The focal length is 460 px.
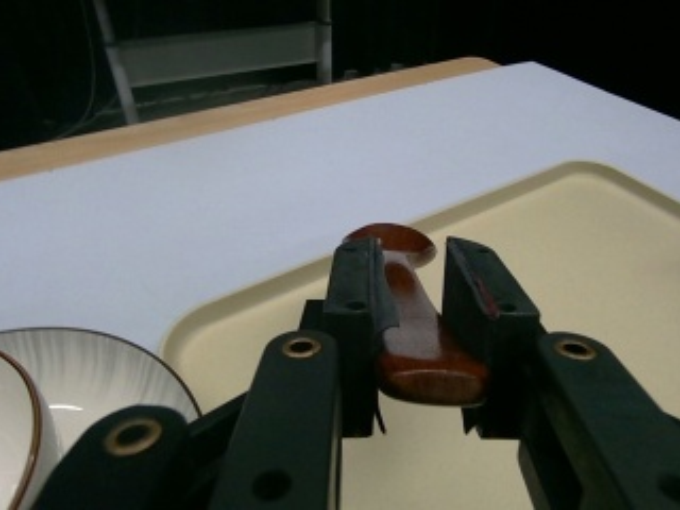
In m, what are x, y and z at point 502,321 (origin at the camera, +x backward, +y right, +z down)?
(-0.074, 0.027, 0.011)

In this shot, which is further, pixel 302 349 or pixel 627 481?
pixel 302 349

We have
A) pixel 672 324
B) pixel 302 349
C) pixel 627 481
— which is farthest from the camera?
pixel 672 324

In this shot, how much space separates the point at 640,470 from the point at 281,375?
44mm

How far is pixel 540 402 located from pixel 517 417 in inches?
0.44

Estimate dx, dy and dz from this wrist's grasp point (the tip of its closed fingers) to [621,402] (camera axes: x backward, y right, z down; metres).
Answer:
(0.056, 0.020, 0.011)

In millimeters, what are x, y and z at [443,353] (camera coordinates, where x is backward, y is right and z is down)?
(-82, 19, 18)

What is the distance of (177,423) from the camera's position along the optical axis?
0.193 ft

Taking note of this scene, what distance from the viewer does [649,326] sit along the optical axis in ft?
1.001

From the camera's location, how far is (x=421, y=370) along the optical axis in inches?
3.03

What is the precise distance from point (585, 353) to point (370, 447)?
0.215 metres

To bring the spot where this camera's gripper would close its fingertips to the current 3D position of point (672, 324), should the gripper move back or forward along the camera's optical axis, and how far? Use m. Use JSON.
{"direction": "forward", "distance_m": 0.193}

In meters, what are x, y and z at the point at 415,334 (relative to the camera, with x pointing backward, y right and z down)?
(-0.089, 0.015, 0.015)

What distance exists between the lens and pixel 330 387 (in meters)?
0.062

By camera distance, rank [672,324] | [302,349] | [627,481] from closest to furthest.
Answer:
[627,481] → [302,349] → [672,324]

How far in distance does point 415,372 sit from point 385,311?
20 mm

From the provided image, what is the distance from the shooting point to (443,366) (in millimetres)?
78

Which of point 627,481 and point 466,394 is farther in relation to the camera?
point 466,394

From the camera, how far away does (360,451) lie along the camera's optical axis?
25.9cm

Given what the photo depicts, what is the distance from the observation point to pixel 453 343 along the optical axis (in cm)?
8.6

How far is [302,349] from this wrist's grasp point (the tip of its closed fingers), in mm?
45

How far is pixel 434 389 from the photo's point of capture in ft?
0.251

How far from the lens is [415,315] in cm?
9.8

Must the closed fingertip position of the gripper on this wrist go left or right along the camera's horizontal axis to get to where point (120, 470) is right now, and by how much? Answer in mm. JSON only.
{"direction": "left", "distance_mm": 40}

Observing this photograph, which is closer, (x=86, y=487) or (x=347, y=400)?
(x=86, y=487)

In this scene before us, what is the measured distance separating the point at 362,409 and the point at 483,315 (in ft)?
0.089
